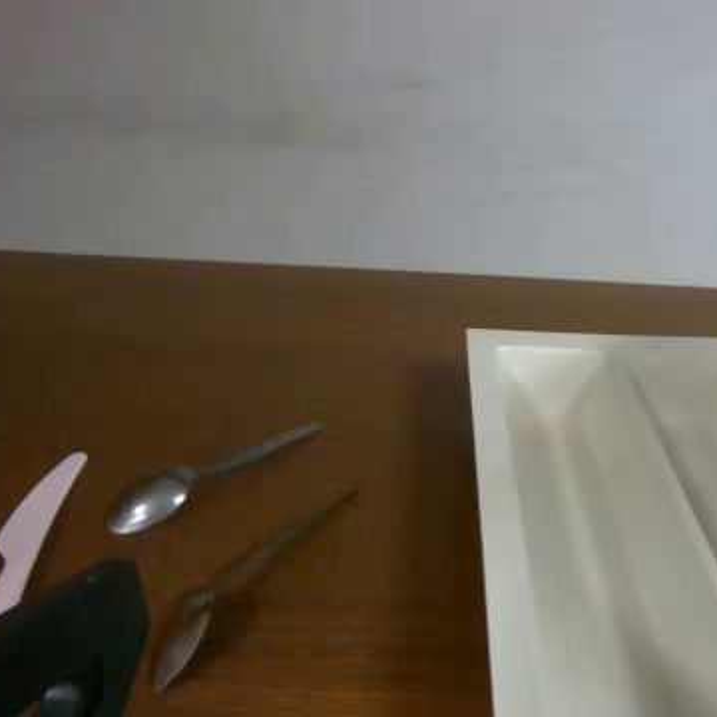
<question>right or left: where does the metal spoon at [146, 504] have to go to get to the white plastic knife at [22, 536]?</question>
<answer>Left.</answer>
<question>Moving the gripper 8 centimetres ahead, are its fingertips left short of the metal spoon at [146, 504]? (yes/no)</question>
<answer>Yes.</answer>
